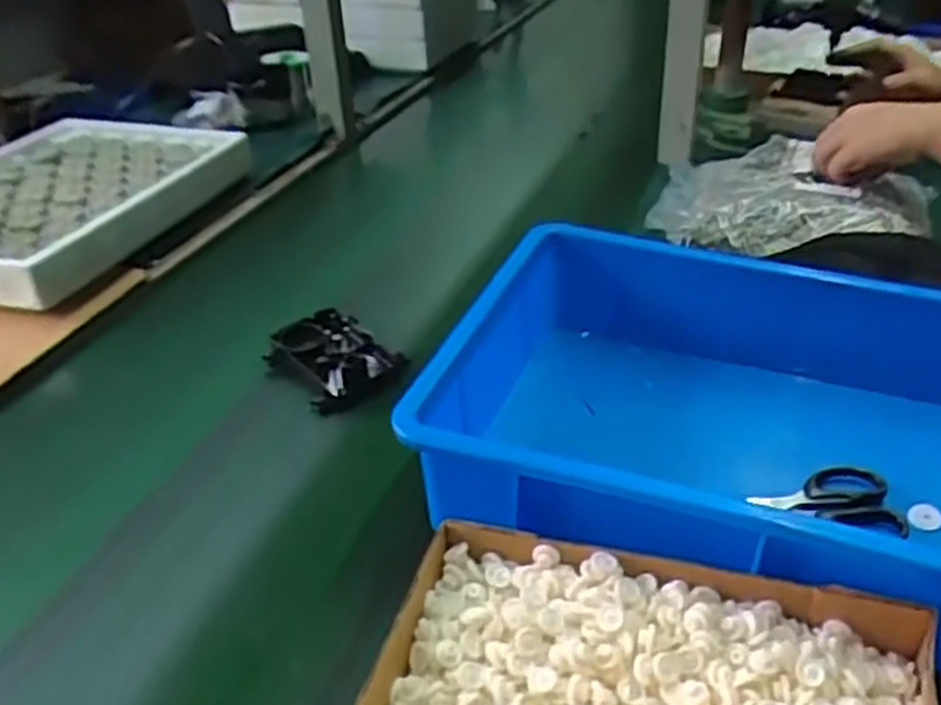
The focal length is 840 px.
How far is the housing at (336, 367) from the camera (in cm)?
67.5
